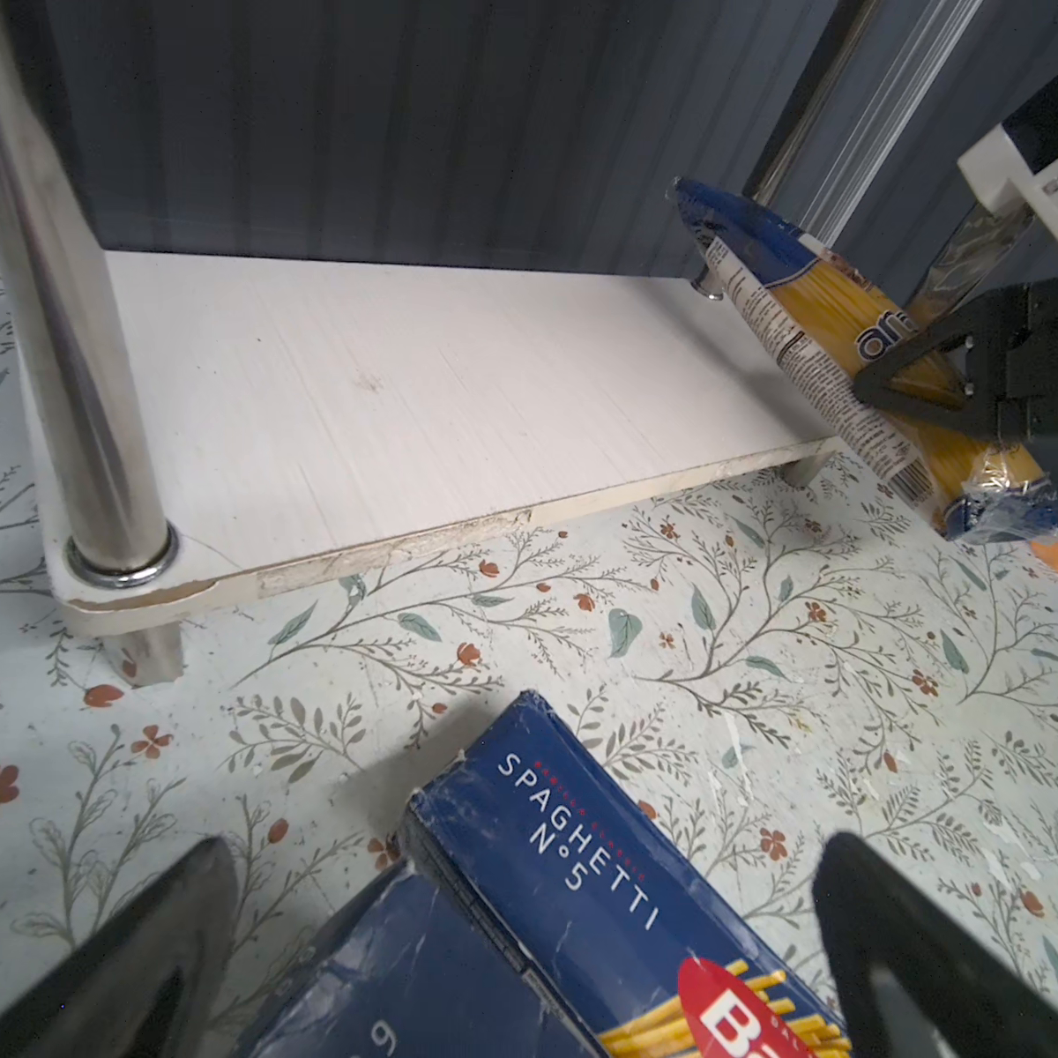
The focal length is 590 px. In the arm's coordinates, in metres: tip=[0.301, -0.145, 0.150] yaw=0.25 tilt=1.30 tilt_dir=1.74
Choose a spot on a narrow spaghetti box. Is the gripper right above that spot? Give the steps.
Narrow spaghetti box: at (398, 982)
Going straight down, the gripper lands at: (438, 986)
Offset right in the image ≈ -0.009 m
Offset up in the image ≈ 0.000 m
Image right, in the arm's axes = (cos(yaw), sin(yaw)) = (cos(0.25), sin(0.25)) = (0.969, 0.247)
Image up, in the arm's axes = (-sin(yaw), cos(yaw)) = (-0.247, 0.969)
Move = offset right × image right + offset up × image up = -0.009 × (0.969, 0.247) + 0.000 × (-0.247, 0.969) = (-0.009, -0.002) m
New position = tip + move = (0.301, -0.145) + (-0.009, -0.002) = (0.292, -0.147) m
Distance to move = √((-0.009)² + (-0.002)²) = 0.009 m
Lined up (within 0.02 m)? 0.009 < 0.02, so yes
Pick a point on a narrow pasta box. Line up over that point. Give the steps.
Narrow pasta box: at (604, 916)
Going straight down, the gripper lands at: (438, 986)
Offset right in the image ≈ 0.056 m
Offset up in the image ≈ 0.025 m
Image right, in the arm's axes = (cos(yaw), sin(yaw)) = (cos(0.25), sin(0.25)) = (0.969, 0.247)
Image up, in the arm's axes = (-sin(yaw), cos(yaw)) = (-0.247, 0.969)
Move = offset right × image right + offset up × image up = 0.056 × (0.969, 0.247) + 0.025 × (-0.247, 0.969) = (0.048, 0.038) m
New position = tip + move = (0.301, -0.145) + (0.048, 0.038) = (0.349, -0.107) m
Distance to move = √(0.048² + 0.038²) = 0.061 m
Lined up already (within 0.02 m)? 0.061 ≥ 0.02, so no
